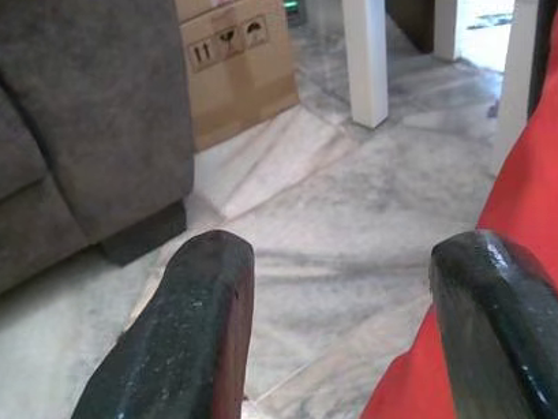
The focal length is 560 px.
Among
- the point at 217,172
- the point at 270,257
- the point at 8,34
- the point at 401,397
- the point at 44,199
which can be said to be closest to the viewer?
the point at 401,397

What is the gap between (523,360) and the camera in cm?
6.2

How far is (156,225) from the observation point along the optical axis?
2.761 feet

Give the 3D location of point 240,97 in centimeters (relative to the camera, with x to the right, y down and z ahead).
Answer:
(-6.7, -20.2, 100.9)

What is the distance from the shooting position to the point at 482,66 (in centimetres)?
109.2

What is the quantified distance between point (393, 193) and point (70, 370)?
536 mm

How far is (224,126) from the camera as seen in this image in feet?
3.354

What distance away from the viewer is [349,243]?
2.674ft

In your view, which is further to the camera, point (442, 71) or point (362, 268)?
point (442, 71)

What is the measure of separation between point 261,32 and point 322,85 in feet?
0.666

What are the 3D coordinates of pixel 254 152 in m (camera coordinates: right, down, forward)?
(-0.042, -0.102, 1.001)

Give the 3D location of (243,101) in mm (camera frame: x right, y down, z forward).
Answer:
(-63, -196, 1017)

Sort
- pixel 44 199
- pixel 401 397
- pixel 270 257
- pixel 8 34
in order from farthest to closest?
1. pixel 270 257
2. pixel 44 199
3. pixel 8 34
4. pixel 401 397

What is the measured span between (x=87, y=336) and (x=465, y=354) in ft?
2.528

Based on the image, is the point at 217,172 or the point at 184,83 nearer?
the point at 184,83

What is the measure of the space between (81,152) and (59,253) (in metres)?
0.158

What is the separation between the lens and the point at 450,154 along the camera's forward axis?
3.007 ft

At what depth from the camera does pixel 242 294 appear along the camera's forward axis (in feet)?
0.279

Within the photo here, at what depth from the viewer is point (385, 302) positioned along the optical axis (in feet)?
2.403

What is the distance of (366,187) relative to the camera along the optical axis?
35.09 inches

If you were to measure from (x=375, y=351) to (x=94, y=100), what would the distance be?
0.457 m

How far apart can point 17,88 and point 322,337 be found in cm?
46.2

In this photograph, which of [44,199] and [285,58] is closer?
[44,199]
